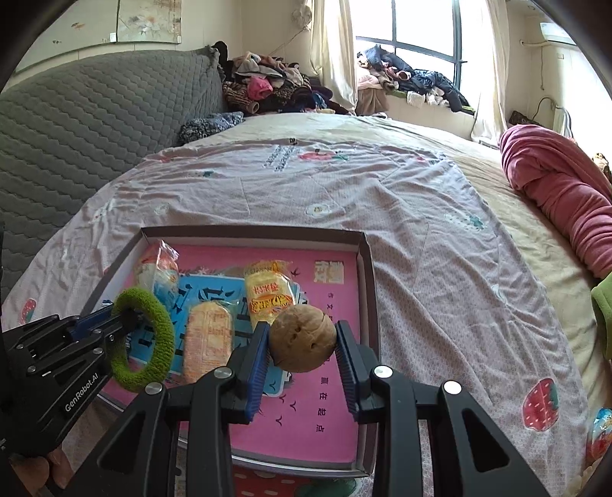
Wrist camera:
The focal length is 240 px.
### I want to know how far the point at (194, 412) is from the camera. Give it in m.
About 0.053 meters.

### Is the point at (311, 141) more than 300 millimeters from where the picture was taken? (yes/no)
yes

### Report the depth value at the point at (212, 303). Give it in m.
0.182 meters from the camera.

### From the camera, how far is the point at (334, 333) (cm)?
About 10.5 centimeters from the camera.

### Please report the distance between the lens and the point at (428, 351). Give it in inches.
About 6.7 inches.

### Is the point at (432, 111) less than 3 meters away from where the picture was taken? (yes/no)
yes

